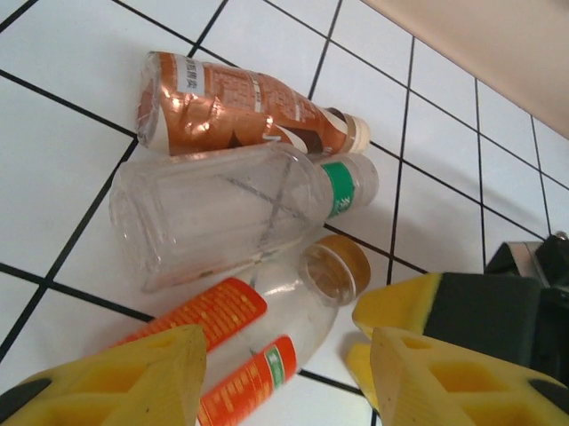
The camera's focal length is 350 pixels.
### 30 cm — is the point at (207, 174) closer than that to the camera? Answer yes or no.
Yes

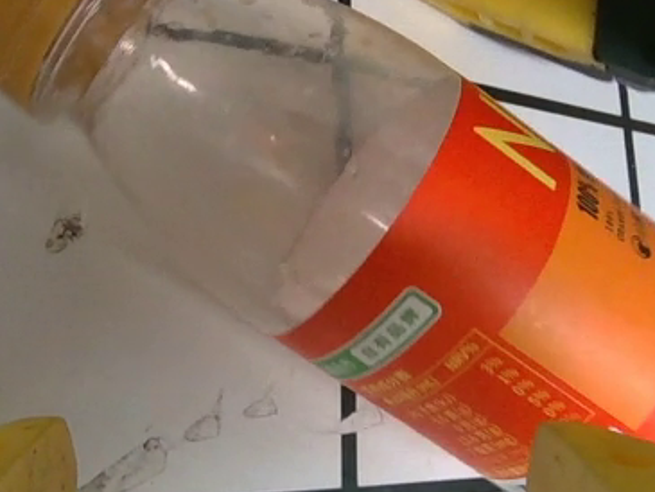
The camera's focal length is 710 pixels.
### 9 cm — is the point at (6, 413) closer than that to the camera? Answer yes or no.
No

